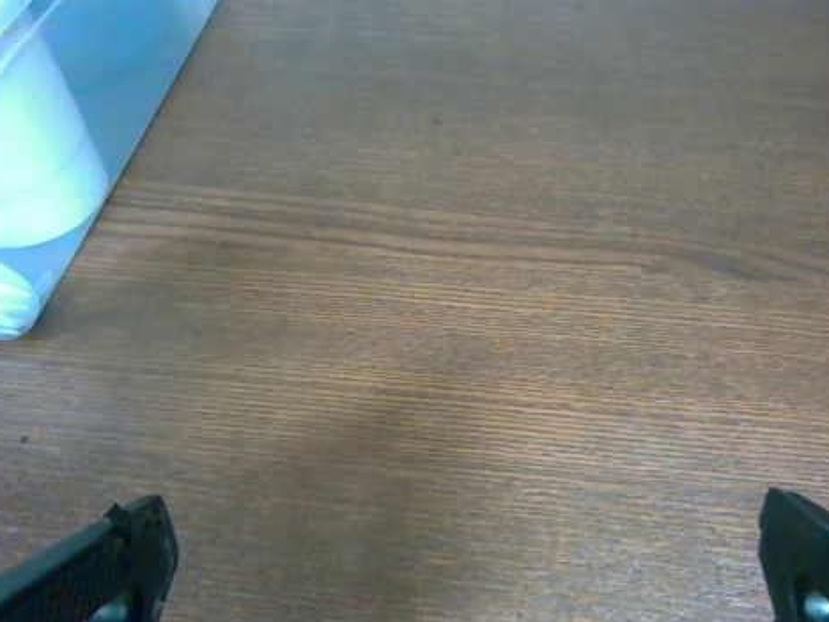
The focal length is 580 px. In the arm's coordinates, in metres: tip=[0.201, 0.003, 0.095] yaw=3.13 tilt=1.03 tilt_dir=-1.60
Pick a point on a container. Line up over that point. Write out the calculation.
Container: at (34, 78)
Where the gripper would land: (442, 616)
Error right in the picture ≈ -0.157 m
Error up in the picture ≈ 0.168 m
Picture right, in the arm's axes = (cos(yaw), sin(yaw)) = (cos(3.13), sin(3.13)) = (-1.000, 0.012)
Picture up, in the arm's axes = (-sin(yaw), cos(yaw)) = (-0.012, -1.000)
Move = error right × picture right + error up × picture up = -0.157 × (-1.000, 0.012) + 0.168 × (-0.012, -1.000) = (0.155, -0.170) m
Goal = tip + move = (0.201, 0.003) + (0.155, -0.170) = (0.356, -0.167) m
Length of the move = √(0.155² + (-0.170)²) = 0.230 m
Lined up before the move (within 0.02 m)? 0.230 ≥ 0.02, so no
